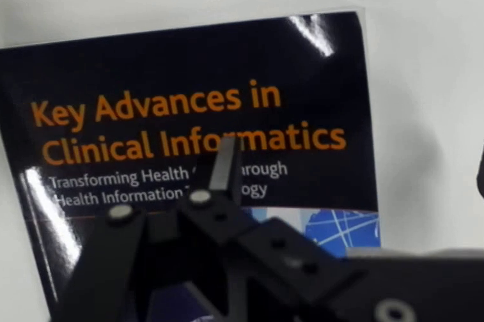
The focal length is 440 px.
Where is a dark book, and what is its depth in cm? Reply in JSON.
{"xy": [176, 121], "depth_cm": 18.3}
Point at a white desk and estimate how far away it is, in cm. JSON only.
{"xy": [483, 29], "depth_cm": 16.6}
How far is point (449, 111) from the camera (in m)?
0.175
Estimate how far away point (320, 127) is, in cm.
17.9
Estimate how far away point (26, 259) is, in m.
0.212
